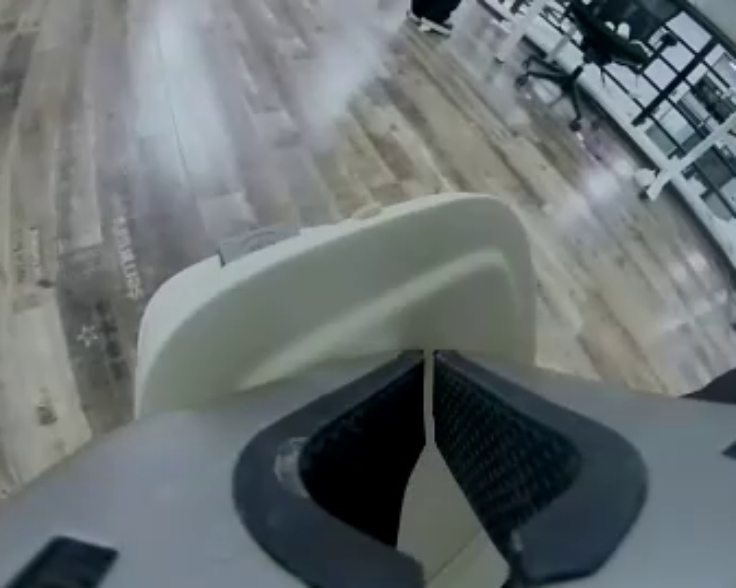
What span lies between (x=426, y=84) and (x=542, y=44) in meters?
1.626

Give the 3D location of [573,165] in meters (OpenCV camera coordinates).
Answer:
(0.969, -0.566, 1.282)

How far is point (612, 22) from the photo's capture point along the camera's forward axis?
1185mm

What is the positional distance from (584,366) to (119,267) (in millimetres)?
1129

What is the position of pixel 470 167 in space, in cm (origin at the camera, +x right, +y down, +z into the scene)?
(34.4, -41.8, 101.5)

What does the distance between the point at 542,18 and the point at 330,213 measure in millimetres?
2655

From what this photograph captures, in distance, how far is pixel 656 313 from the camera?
1048 mm

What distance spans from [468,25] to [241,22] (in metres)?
1.591

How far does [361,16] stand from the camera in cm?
121.9

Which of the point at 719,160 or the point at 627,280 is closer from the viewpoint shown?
the point at 627,280

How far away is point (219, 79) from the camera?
0.809 meters

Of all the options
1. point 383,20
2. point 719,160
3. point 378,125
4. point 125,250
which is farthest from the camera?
point 719,160

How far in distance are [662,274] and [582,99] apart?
1.407m

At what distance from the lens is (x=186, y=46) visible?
0.807m

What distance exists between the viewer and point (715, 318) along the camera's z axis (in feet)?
3.991

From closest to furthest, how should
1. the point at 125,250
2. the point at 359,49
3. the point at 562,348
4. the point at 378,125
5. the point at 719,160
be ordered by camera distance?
the point at 125,250 < the point at 562,348 < the point at 378,125 < the point at 359,49 < the point at 719,160

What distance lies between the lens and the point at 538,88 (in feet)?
5.063

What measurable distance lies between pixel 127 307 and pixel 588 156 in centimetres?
192.8

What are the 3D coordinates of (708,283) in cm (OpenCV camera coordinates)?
(190.4, 9.1, 133.7)

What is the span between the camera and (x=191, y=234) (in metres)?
0.650

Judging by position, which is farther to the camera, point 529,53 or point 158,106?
point 529,53

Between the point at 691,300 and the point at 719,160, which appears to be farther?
the point at 719,160

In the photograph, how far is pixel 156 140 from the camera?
0.684 m
